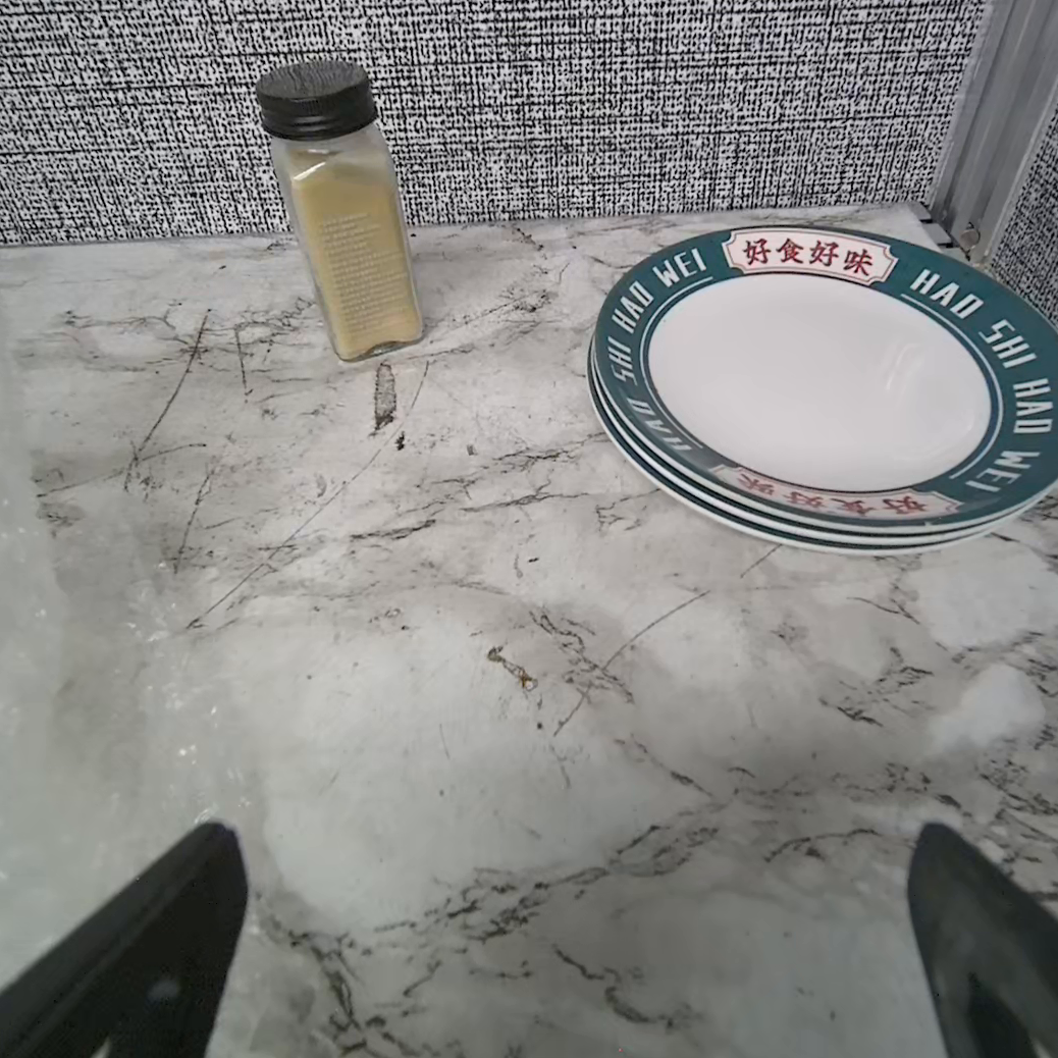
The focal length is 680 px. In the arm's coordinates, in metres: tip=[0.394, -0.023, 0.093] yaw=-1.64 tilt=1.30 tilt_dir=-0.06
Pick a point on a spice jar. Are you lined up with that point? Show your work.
Spice jar: pixel (347, 228)
Going straight down, the gripper lands at: (590, 1026)
Error right in the image ≈ -0.096 m
Error up in the image ≈ 0.233 m
Image right, in the arm's axes = (cos(yaw), sin(yaw)) = (cos(-1.64), sin(-1.64)) = (-0.069, -0.998)
Image up, in the arm's axes = (-sin(yaw), cos(yaw)) = (0.998, -0.069)
Move = error right * image right + error up * image up = -0.096 * (-0.069, -0.998) + 0.233 * (0.998, -0.069) = (0.239, 0.080) m
New position = tip + move = (0.394, -0.023) + (0.239, 0.080) = (0.633, 0.057) m
Length of the move = sqrt(0.239^2 + 0.080^2) = 0.252 m
Lined up (within 0.02 m)? 0.252 >= 0.02, so no
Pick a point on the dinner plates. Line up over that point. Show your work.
Dinner plates: pixel (840, 385)
Going straight down, the gripper lands at: (590, 1026)
Error right in the image ≈ 0.109 m
Error up in the image ≈ 0.210 m
Image right, in the arm's axes = (cos(yaw), sin(yaw)) = (cos(-1.64), sin(-1.64)) = (-0.069, -0.998)
Image up, in the arm's axes = (-sin(yaw), cos(yaw)) = (0.998, -0.069)
Move = error right * image right + error up * image up = 0.109 * (-0.069, -0.998) + 0.210 * (0.998, -0.069) = (0.202, -0.123) m
New position = tip + move = (0.394, -0.023) + (0.202, -0.123) = (0.596, -0.146) m
Length of the move = sqrt(0.202^2 + (-0.123)^2) = 0.237 m
Already lined up (within 0.02 m)? 0.237 >= 0.02, so no
